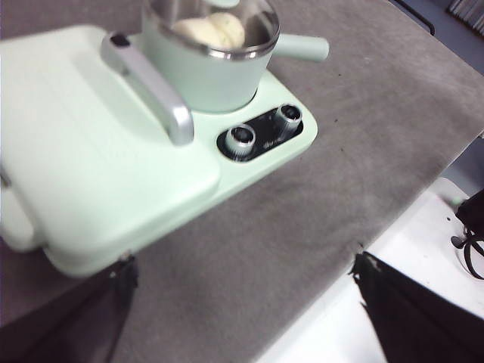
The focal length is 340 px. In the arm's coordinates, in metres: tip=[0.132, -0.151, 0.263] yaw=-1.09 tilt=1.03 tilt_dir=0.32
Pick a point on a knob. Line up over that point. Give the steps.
Knob: pixel (240, 136)
Going straight down, the gripper lands: below the image
Gap right in the image: about 0.032 m
Gap up in the image: about 0.225 m
Image right, in the arm's axes = (cos(yaw), sin(yaw)) = (cos(-1.09), sin(-1.09)) = (0.462, -0.887)
Image up, in the arm's axes = (-sin(yaw), cos(yaw)) = (0.887, 0.462)
Move = gap right * image right + gap up * image up = 0.032 * (0.462, -0.887) + 0.225 * (0.887, 0.462) = (0.214, 0.076) m
Goal = tip + move = (0.132, -0.151) + (0.214, 0.076) = (0.346, -0.075) m
Length of the move = sqrt(0.214^2 + 0.076^2) = 0.227 m
Lined up already (within 0.02 m)? 0.227 >= 0.02, so no
